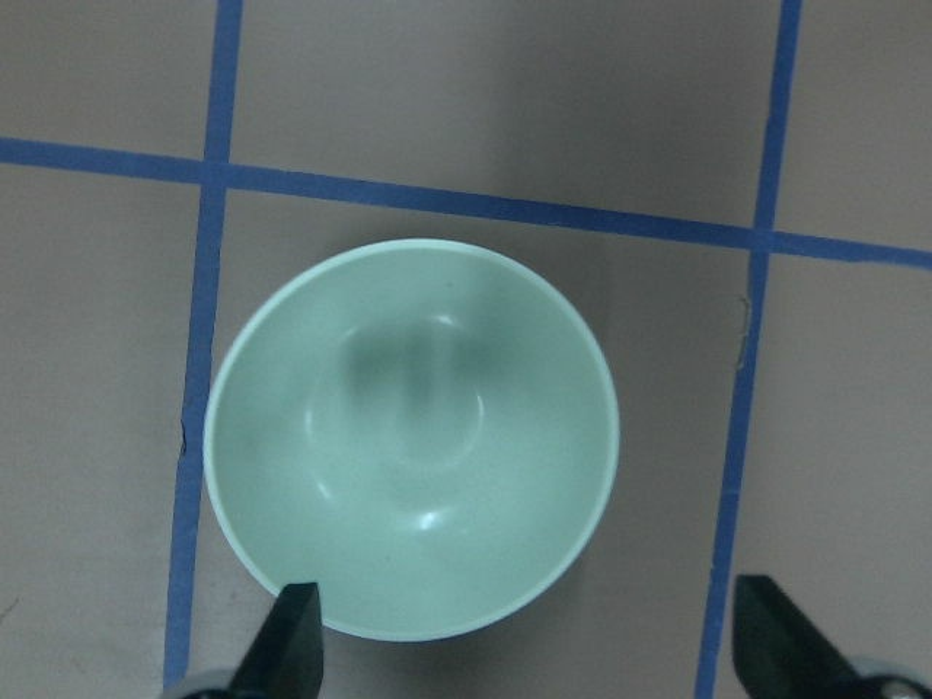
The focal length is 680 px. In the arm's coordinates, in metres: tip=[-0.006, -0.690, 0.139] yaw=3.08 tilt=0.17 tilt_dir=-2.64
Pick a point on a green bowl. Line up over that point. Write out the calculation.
Green bowl: pixel (412, 430)
Spot straight below the gripper: (457, 479)
Error right in the picture ~ -0.018 m
Error up in the picture ~ 0.022 m
Picture right, in the arm's axes = (cos(yaw), sin(yaw)) = (cos(3.08), sin(3.08)) = (-0.998, 0.062)
Picture up, in the arm's axes = (-sin(yaw), cos(yaw)) = (-0.062, -0.998)
Move = error right * picture right + error up * picture up = -0.018 * (-0.998, 0.062) + 0.022 * (-0.062, -0.998) = (0.017, -0.023) m
New position = tip + move = (-0.006, -0.690) + (0.017, -0.023) = (0.011, -0.713) m
Distance to move = sqrt(0.017**2 + (-0.023)**2) = 0.029 m
Lined up already (within 0.02 m)? 0.029 >= 0.02, so no
